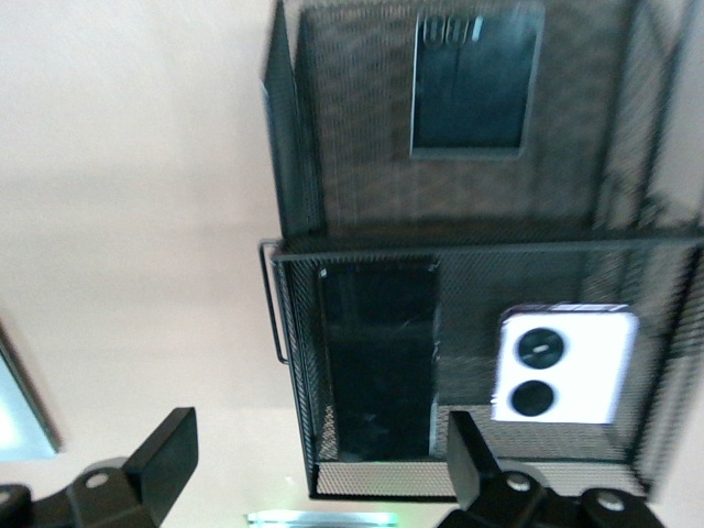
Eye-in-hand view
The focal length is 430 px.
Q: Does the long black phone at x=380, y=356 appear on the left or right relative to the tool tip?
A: right
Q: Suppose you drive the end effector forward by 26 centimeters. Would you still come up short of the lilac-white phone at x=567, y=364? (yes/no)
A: No.
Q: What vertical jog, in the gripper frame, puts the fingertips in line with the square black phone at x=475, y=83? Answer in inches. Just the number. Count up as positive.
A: 6.3
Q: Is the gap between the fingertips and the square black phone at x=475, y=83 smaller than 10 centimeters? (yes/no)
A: No.
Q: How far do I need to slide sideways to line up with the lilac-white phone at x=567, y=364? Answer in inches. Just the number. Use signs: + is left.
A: -5.8
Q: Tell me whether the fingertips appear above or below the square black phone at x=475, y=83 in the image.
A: Below.
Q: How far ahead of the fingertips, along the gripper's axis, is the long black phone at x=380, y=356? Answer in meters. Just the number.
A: 0.118
